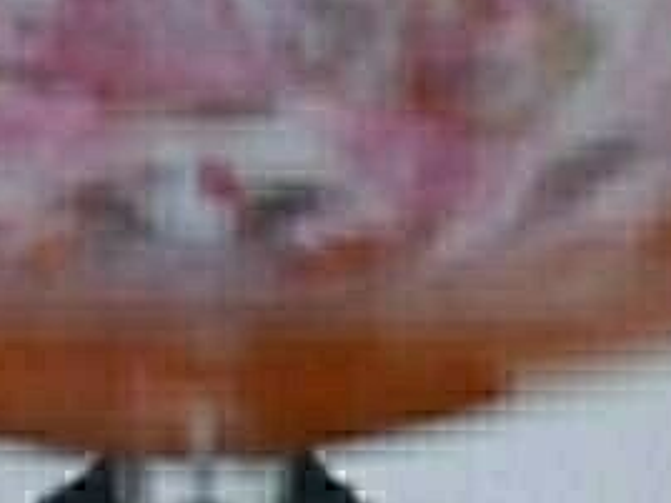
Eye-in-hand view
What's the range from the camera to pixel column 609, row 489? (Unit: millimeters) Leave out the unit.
543
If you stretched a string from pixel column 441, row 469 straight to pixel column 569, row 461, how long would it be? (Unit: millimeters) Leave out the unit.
45
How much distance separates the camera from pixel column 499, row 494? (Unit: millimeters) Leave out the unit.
534
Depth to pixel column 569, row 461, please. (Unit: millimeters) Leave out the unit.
556
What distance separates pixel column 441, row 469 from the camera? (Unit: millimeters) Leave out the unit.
546
